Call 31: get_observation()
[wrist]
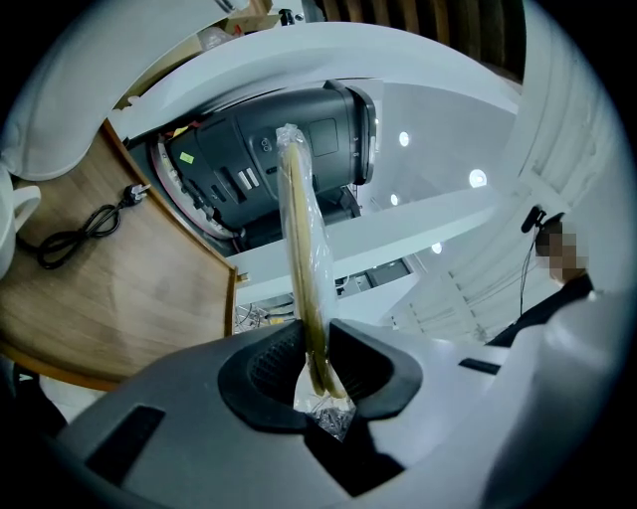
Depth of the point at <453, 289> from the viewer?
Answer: 1.824 m
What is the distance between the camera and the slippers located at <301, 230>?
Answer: 0.103 m
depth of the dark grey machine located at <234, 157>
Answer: 0.520 m
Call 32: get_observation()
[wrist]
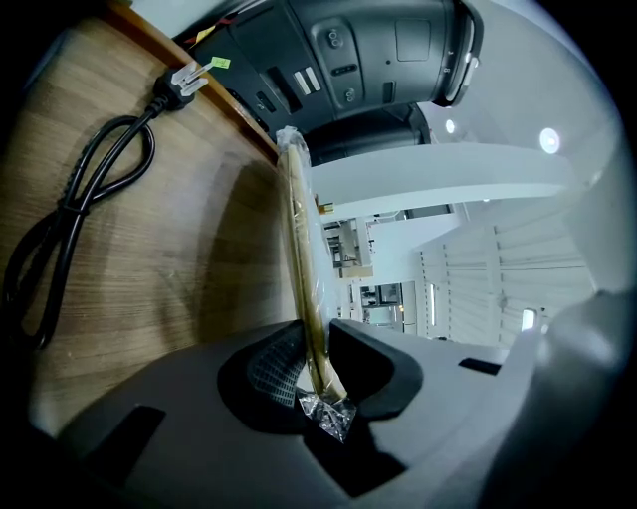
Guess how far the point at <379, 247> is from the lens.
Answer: 4.199 m
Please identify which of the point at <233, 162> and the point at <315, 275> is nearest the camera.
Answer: the point at <315, 275>
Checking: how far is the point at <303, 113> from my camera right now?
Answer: 0.484 m
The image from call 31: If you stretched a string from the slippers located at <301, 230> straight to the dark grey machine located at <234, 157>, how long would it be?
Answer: 0.650 m
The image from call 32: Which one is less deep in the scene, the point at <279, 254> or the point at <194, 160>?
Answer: the point at <194, 160>
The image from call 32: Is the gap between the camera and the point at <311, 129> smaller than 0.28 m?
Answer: no
